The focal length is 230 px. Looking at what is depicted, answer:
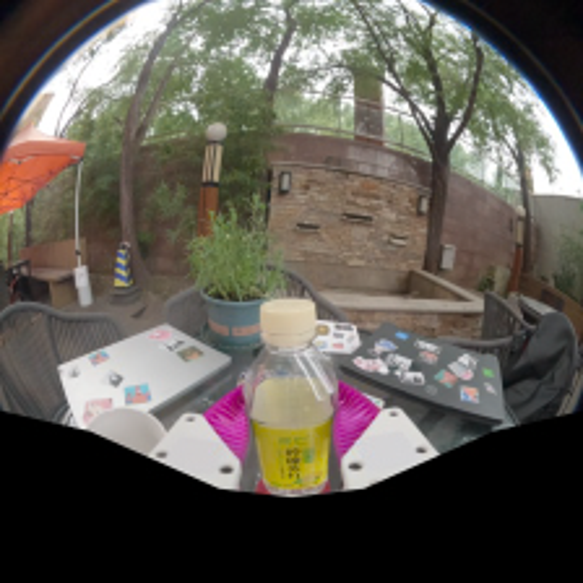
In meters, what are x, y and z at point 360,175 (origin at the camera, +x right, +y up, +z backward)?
(1.004, 1.704, -2.974)

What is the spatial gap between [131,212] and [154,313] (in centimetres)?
145.3

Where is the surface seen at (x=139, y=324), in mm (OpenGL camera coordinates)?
(-1571, -346, -1918)

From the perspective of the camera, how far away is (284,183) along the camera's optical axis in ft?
9.52

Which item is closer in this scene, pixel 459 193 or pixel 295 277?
pixel 295 277

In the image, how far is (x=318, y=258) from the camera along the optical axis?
3285 mm

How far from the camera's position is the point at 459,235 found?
3.45 m

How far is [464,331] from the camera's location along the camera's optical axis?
176.5 centimetres

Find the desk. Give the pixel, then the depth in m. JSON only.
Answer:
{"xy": [212, 389], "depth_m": 0.328}

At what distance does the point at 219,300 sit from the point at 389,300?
164.9cm

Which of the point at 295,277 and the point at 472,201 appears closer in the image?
the point at 295,277

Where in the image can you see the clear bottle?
[290,412]

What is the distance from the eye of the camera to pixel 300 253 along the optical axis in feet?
10.64

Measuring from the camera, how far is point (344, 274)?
3.38 metres

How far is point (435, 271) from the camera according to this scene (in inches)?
139.05

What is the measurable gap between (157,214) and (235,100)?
74.83 inches

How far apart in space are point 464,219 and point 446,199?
2.847ft

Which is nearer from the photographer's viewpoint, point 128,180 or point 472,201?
point 128,180

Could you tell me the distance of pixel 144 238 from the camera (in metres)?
2.68
